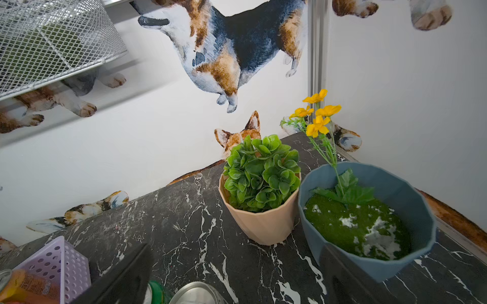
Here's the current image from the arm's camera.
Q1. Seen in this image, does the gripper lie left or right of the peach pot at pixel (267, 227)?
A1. left

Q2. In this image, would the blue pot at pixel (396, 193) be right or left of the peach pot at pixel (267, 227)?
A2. right

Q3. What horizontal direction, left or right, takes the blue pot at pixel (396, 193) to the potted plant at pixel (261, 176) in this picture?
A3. left

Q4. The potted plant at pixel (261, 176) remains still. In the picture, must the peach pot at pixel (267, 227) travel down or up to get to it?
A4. up

